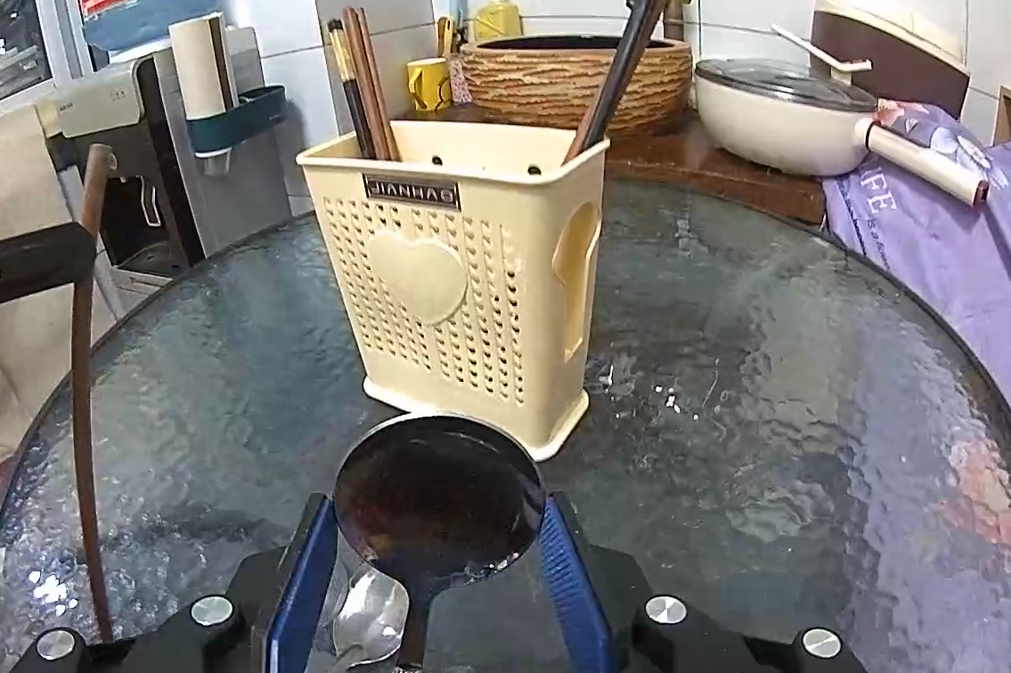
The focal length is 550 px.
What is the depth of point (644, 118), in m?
0.72
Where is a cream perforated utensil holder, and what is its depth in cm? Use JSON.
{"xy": [462, 253], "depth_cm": 23.4}
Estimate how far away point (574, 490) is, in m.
0.27
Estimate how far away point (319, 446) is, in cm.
31.9
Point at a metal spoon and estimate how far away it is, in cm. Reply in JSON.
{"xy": [369, 627], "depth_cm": 21.0}
